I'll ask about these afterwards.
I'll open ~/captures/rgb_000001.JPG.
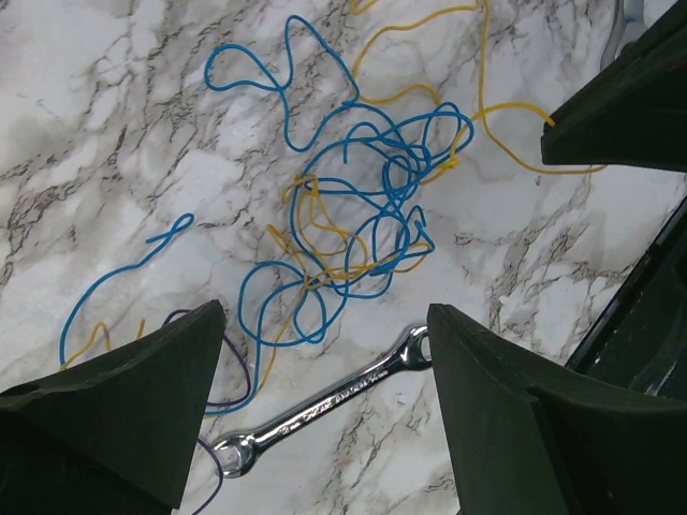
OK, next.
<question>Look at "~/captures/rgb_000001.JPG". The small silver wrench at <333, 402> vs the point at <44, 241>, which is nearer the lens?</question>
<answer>The point at <44, 241> is in front.</answer>
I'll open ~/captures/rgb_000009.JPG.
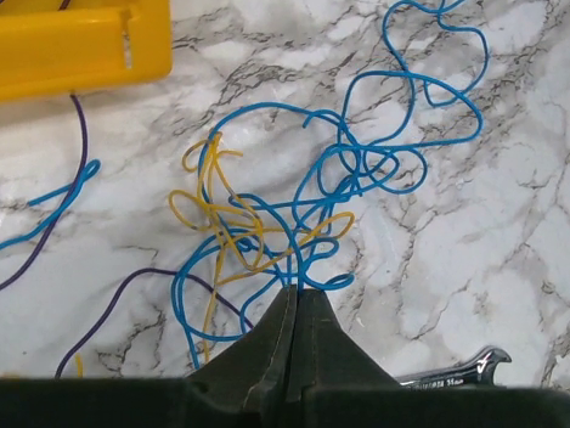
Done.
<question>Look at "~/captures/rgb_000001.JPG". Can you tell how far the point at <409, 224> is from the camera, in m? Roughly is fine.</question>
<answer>Somewhere near 0.25 metres.</answer>
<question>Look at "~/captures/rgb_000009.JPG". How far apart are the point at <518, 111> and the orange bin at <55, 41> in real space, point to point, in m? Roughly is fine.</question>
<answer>Approximately 0.26 metres.</answer>
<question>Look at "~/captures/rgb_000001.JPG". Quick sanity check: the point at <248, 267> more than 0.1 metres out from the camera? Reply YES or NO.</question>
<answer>YES</answer>
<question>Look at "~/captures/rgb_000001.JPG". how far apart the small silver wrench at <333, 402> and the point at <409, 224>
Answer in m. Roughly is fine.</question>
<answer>Somewhere around 0.11 metres.</answer>
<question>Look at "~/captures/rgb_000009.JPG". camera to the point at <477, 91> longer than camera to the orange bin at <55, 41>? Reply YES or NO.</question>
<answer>YES</answer>
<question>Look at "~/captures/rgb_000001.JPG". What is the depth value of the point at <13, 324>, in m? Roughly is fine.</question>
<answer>It's 0.20 metres away.</answer>
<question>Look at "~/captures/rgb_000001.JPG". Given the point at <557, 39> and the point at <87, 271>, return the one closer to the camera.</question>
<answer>The point at <87, 271> is closest.</answer>
